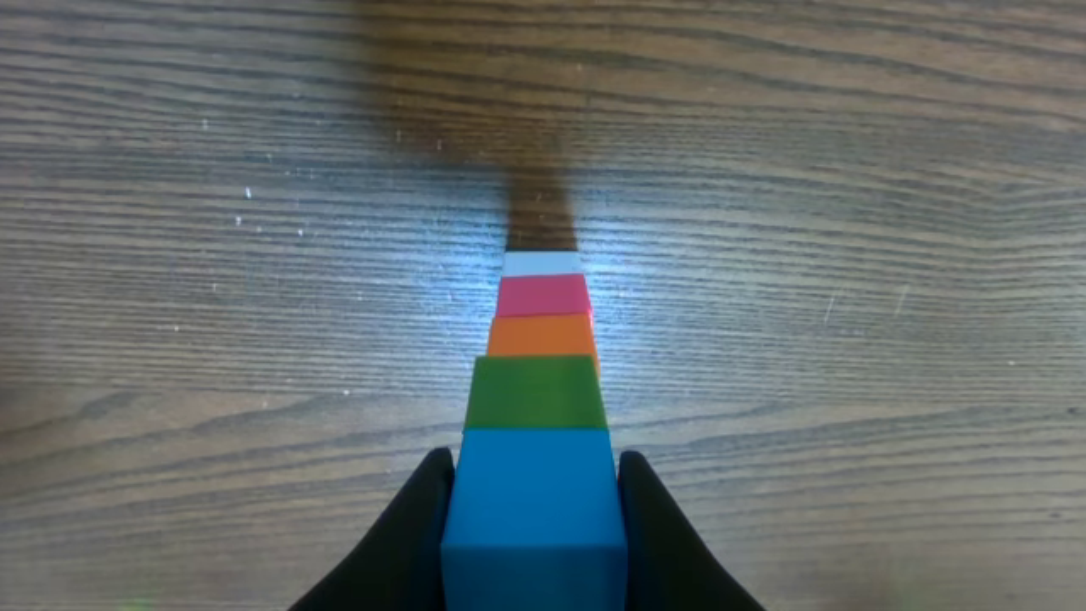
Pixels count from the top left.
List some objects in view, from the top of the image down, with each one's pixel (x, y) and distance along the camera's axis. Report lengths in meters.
- light blue block: [516, 263], 0.180 m
- pink block: [550, 294], 0.151 m
- orange block: [569, 333], 0.125 m
- green block: [515, 391], 0.103 m

